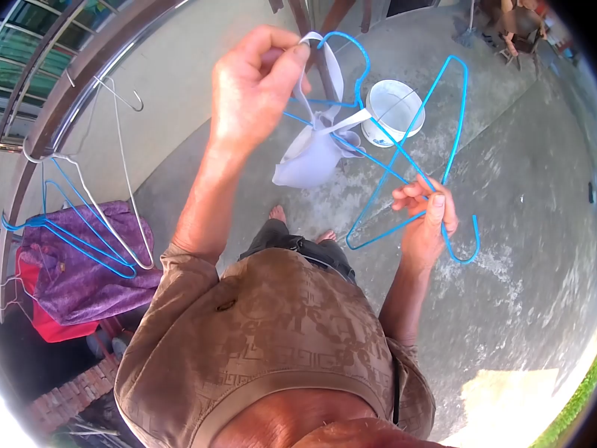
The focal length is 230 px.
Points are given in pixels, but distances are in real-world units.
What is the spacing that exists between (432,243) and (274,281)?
21.8cm

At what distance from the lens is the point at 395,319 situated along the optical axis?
34.0 cm

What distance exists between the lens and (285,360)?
0.164m

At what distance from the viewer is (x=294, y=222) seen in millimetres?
1371

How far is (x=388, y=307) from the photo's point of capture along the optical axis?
0.361m

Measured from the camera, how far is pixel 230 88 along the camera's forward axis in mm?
150

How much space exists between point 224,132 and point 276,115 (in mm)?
46

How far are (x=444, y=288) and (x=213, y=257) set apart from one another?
157.6 centimetres

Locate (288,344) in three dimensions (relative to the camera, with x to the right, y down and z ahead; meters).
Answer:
(-0.007, 0.104, 0.181)

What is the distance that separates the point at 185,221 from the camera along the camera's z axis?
0.868 feet

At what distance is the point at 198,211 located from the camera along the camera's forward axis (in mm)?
249

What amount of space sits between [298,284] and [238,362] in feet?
0.468

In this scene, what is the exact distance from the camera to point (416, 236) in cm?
27.5

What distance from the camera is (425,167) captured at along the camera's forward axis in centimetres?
119.9

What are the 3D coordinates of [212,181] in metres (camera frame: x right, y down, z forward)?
(-0.084, -0.043, 0.213)

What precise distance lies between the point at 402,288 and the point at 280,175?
11.47 inches

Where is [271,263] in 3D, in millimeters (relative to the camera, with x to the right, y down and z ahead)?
(-43, 64, 360)

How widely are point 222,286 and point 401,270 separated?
273mm
